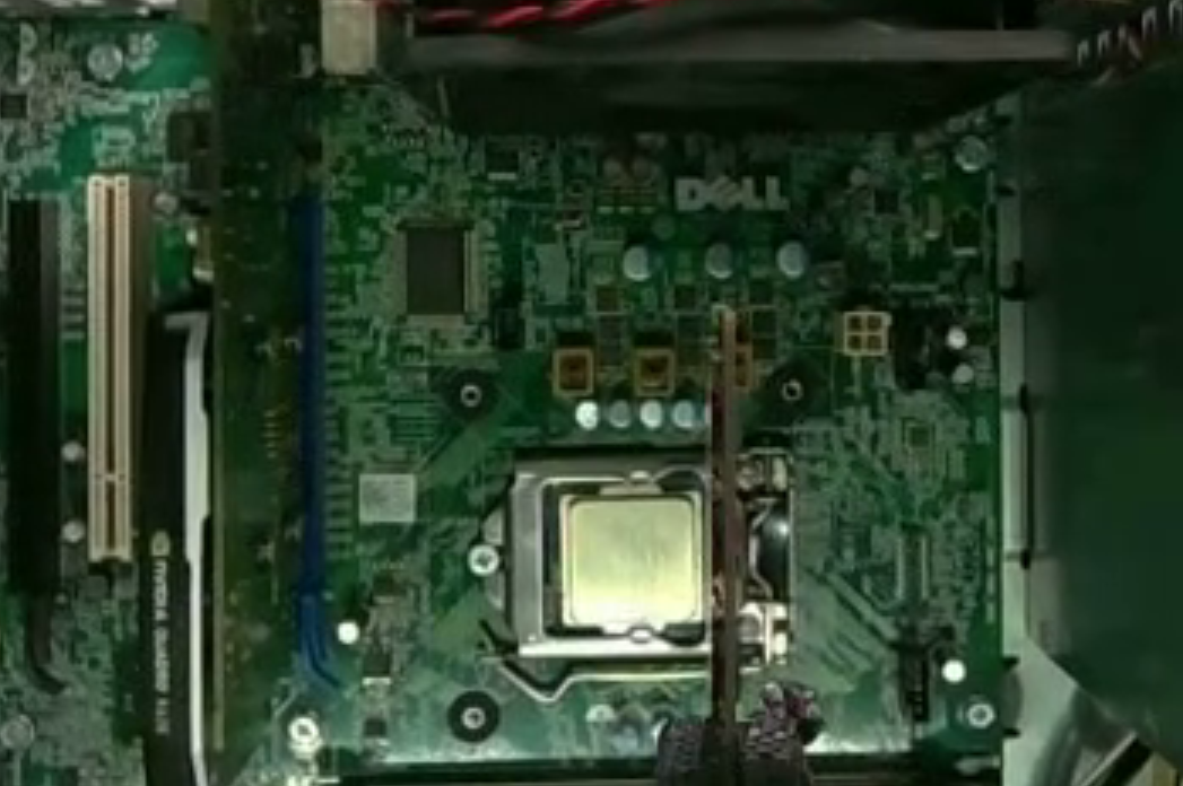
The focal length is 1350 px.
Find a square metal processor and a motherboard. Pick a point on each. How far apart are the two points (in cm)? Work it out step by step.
Square metal processor: at (632, 543), depth: about 30.9 cm
Motherboard: at (337, 381), depth: about 31.3 cm
Difference in the image plane: about 7.8 cm
Depth difference = 31.3 - 30.9 = 0.4 cm
Total distance = sqrt(difference in the image plane^2 + depth difference^2) = sqrt(7.8^2 + 0.4^2) = 7.8 cm
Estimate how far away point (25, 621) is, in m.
0.306
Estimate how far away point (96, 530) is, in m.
0.295
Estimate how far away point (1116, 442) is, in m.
0.268
